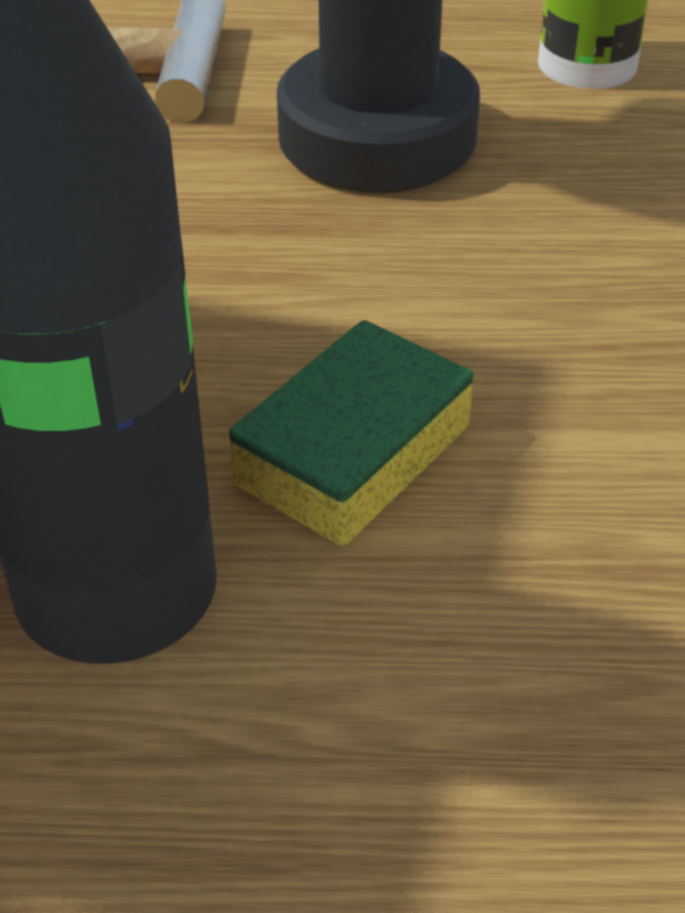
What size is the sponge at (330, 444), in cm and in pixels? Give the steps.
True size ≈ 9.2 cm
Edges: (269, 504), (428, 350)
Size in the image = √((428 - 269)² + (504 - 350)²) = 221 px
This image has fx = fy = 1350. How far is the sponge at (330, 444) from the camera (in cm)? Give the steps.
Distance from the camera = focal length · true size / size in the image = 1350 · 9.2 / 221 = 56.2 cm
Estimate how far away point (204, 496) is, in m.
0.464
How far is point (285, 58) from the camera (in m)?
0.790
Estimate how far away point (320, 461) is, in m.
0.505
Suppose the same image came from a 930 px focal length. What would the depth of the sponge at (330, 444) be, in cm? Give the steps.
Distance from the camera = focal length · true size / size in the image = 930 · 9.2 / 221 = 38.7 cm
